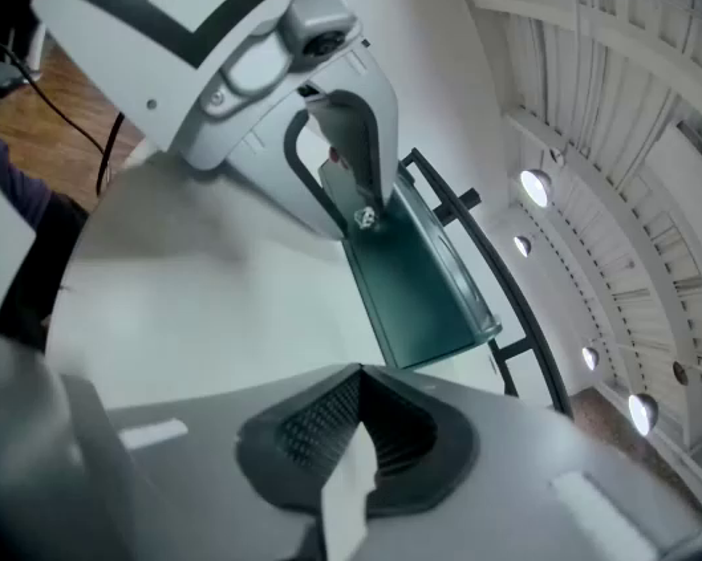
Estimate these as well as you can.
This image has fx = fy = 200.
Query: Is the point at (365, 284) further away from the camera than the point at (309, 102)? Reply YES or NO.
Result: YES.
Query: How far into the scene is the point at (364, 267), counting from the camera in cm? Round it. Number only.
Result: 18
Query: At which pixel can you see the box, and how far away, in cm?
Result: (416, 285), 15 cm
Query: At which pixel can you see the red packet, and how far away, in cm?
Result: Can't see any red packet.
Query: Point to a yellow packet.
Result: Yellow packet not visible.
